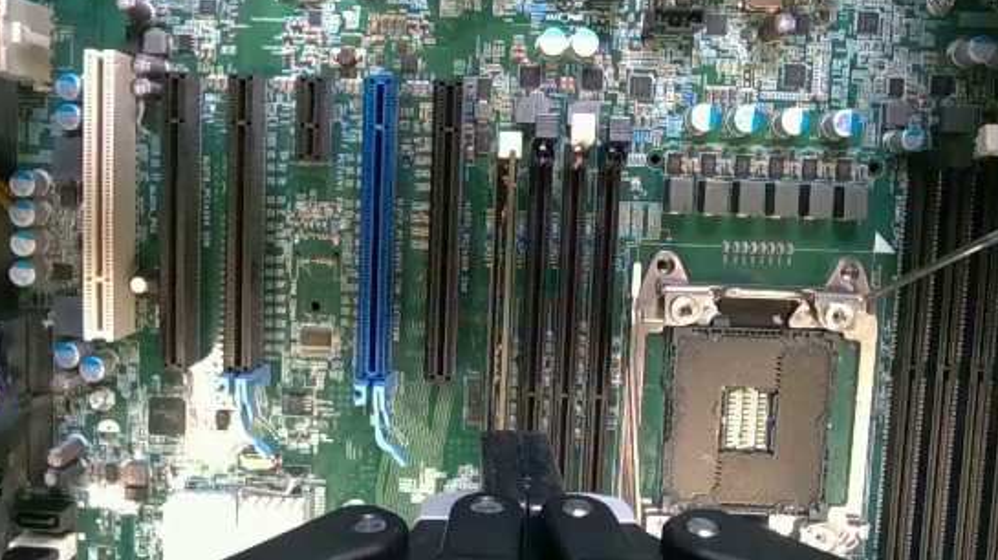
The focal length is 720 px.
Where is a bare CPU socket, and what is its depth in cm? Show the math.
Location: (759, 405)
Endpoints: (668, 414), (827, 424)
Span in pixels = √((827 − 668)² + (424 − 414)²) = 159 px
Actual span ≈ 4.9 cm
Distance from the camera = focal length × actual span ÷ span in pixels = 720 × 4.9 ÷ 159 = 22.2 cm
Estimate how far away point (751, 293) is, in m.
0.216
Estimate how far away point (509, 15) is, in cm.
21.5
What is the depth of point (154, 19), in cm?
21.8
